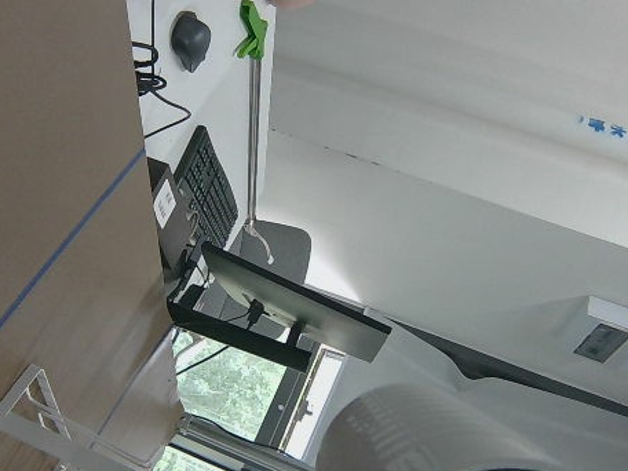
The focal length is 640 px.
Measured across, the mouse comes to 6.7 cm.
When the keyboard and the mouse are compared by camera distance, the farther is the keyboard.
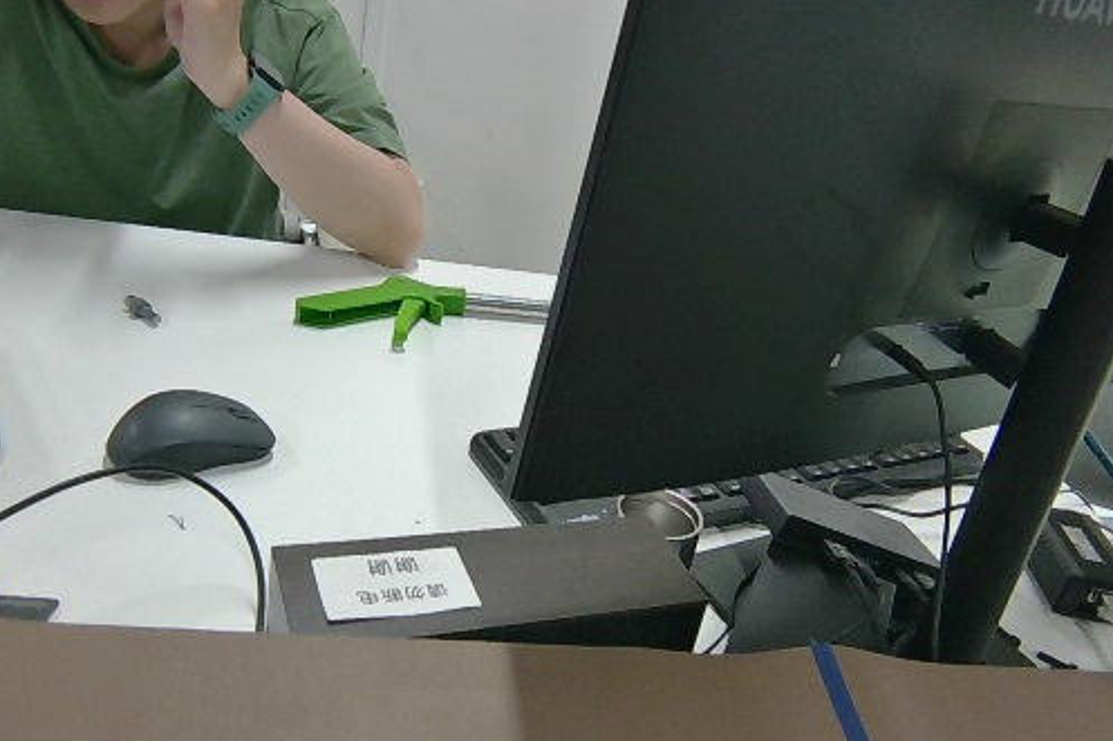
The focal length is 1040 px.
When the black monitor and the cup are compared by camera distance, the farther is the cup.
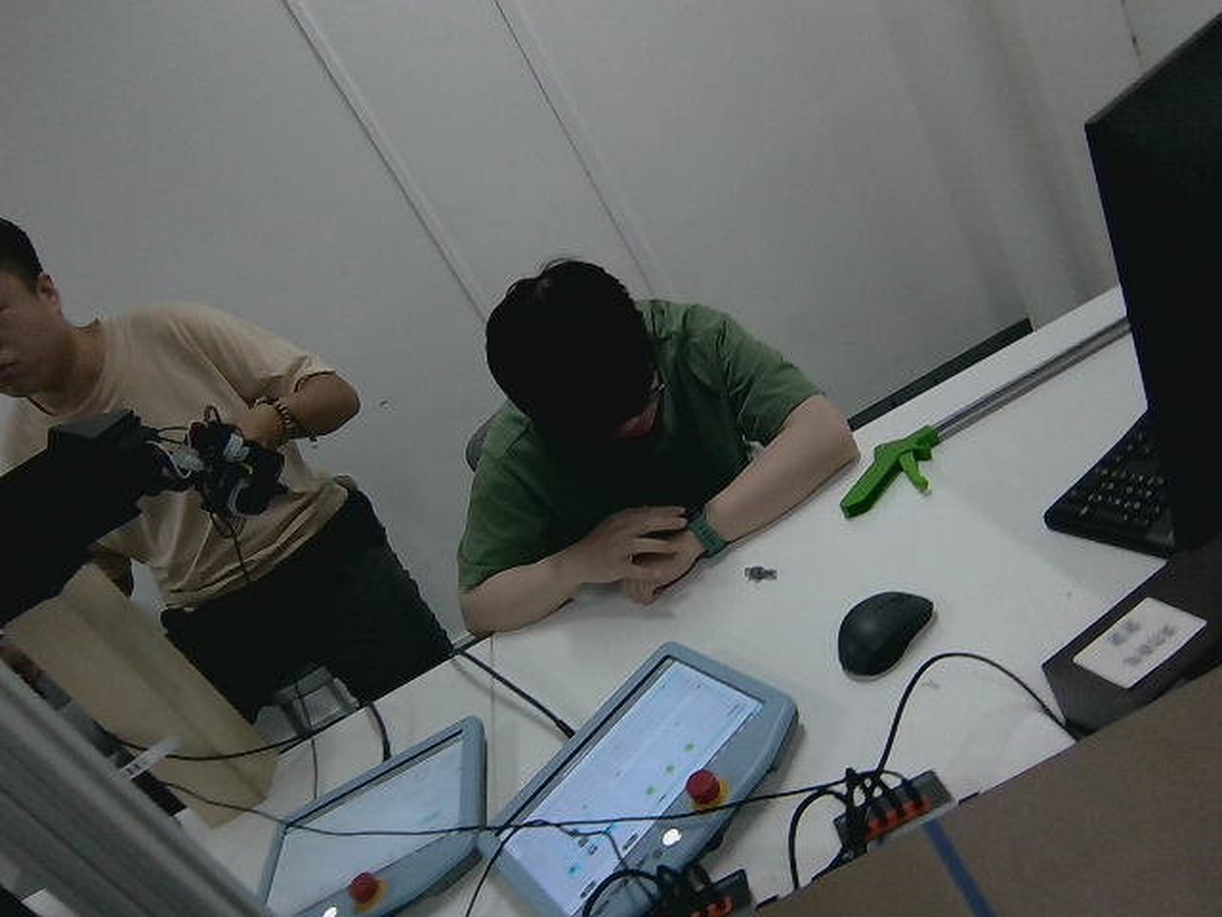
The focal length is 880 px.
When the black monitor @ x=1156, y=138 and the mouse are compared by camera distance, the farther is the mouse.
